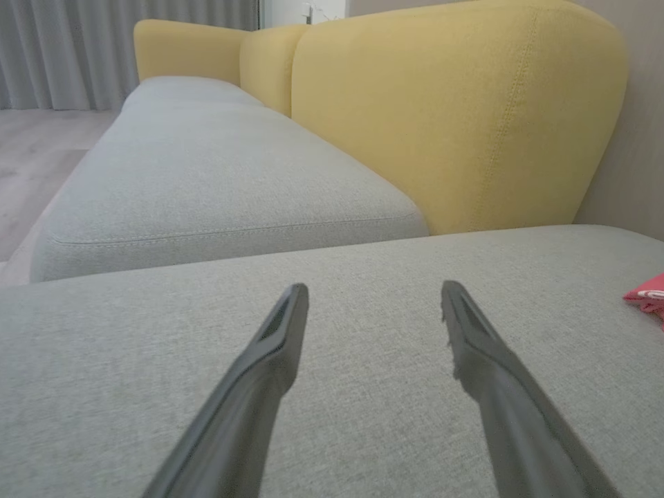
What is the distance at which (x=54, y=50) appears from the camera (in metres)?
2.778

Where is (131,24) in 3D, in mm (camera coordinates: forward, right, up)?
(2892, -1599, 1801)

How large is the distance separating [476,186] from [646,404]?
0.432m

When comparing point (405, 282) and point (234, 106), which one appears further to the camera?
point (234, 106)

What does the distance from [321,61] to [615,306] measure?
3.554 ft

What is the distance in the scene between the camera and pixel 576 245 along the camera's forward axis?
0.388m

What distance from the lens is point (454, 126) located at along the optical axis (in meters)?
0.562

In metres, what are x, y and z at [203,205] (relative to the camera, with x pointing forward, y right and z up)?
(0.472, -0.169, 0.057)

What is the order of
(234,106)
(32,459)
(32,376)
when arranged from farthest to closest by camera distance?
(234,106)
(32,376)
(32,459)

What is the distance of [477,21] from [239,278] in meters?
0.560

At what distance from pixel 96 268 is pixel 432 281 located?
0.368 meters

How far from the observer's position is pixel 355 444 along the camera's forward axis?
0.485ft

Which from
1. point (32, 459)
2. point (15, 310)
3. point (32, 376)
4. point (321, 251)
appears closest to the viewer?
point (32, 459)

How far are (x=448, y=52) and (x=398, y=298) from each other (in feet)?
1.704

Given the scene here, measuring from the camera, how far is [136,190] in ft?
1.588

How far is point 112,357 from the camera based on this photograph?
0.195 meters

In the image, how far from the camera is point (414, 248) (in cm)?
34.7

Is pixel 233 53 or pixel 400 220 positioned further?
pixel 233 53

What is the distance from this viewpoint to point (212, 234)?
446 mm

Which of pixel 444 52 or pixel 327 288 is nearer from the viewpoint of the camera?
pixel 327 288

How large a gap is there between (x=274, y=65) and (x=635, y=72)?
53.71 inches

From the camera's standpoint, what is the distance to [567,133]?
51.3 centimetres

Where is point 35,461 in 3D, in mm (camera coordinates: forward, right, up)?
(141, -121, -87)
